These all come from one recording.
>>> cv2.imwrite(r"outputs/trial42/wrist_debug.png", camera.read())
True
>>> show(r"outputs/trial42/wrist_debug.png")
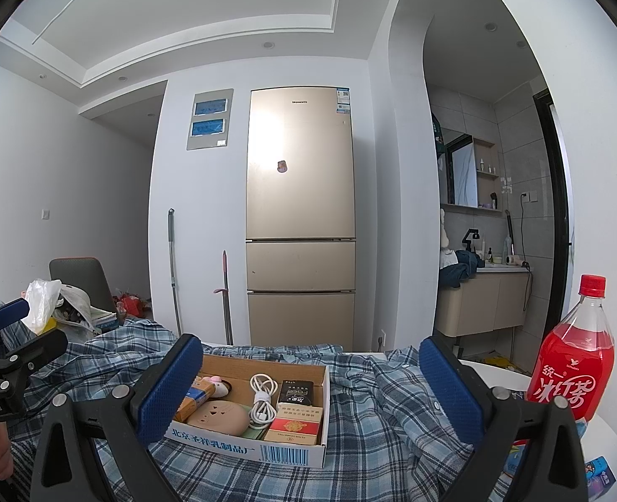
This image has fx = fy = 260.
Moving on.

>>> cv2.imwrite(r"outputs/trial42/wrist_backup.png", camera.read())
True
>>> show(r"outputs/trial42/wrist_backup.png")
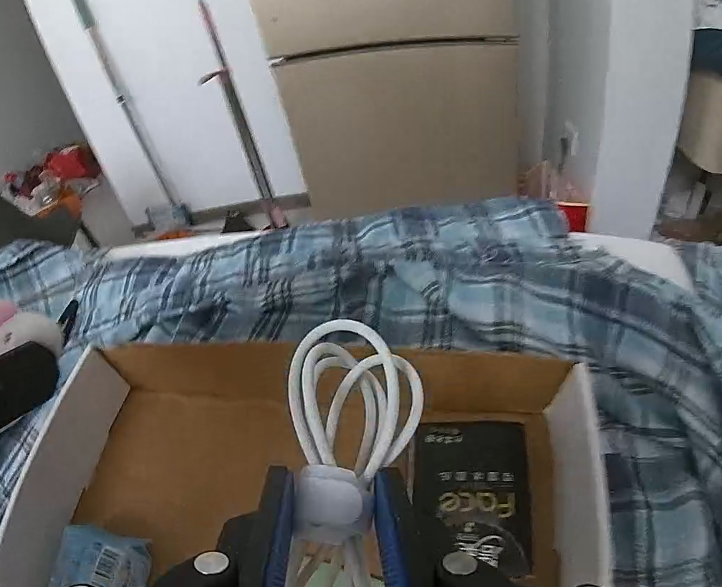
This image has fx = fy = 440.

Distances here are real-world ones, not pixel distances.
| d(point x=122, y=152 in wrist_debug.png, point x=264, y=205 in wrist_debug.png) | 2.91 m |
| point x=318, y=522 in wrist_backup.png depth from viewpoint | 0.10 m |
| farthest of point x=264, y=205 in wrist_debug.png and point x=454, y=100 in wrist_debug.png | point x=454, y=100 in wrist_debug.png |
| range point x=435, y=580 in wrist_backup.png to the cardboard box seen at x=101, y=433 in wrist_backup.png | 0.20 m |
